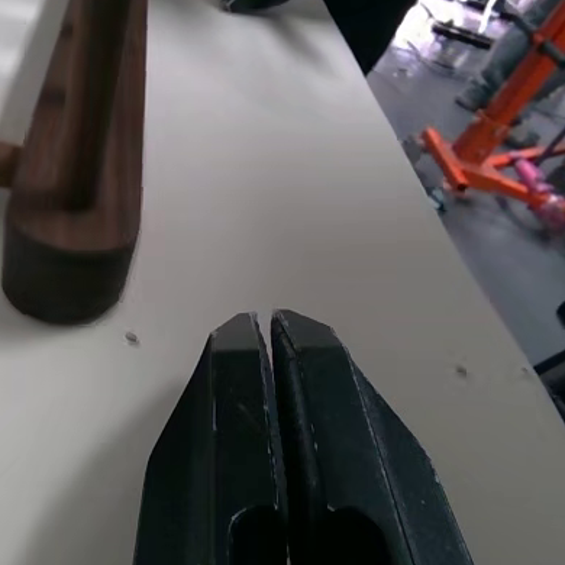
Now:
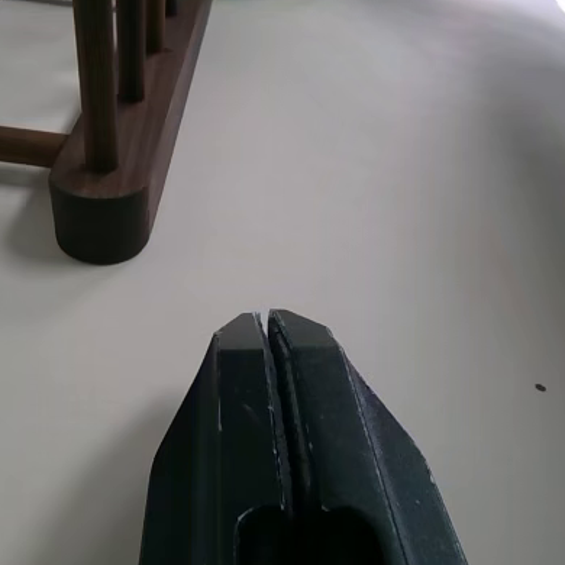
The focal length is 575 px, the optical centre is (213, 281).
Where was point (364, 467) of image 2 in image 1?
on the gripper
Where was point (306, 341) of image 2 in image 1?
on the gripper
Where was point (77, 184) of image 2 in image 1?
moved
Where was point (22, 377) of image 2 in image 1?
out of view
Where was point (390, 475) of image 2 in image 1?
on the gripper
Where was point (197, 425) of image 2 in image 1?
on the gripper
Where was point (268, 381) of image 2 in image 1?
on the gripper
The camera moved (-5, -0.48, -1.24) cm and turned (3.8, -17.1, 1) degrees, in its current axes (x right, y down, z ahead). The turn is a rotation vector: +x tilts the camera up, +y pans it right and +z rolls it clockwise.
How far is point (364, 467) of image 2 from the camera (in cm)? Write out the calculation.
Same point in image 1: it moves with the camera, so can't triangulate
Depth ≈ 6.2 cm
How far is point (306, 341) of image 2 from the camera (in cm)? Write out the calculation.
Same point in image 1: it moves with the camera, so can't triangulate
Depth ≈ 8.0 cm
